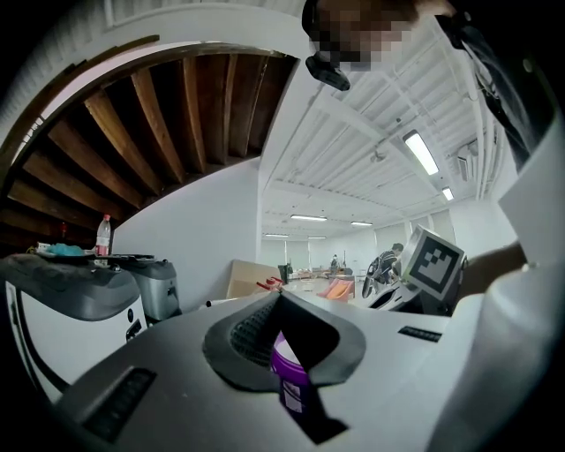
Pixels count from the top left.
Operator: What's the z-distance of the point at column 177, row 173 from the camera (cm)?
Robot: about 108.7 cm
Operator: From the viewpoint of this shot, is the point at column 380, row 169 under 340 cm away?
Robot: yes
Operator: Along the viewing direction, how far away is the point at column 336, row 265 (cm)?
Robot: about 525.6 cm
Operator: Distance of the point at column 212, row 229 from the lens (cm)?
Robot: about 135.9 cm
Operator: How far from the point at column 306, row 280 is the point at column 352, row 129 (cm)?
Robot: about 577.3 cm
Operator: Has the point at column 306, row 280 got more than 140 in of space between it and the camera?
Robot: yes
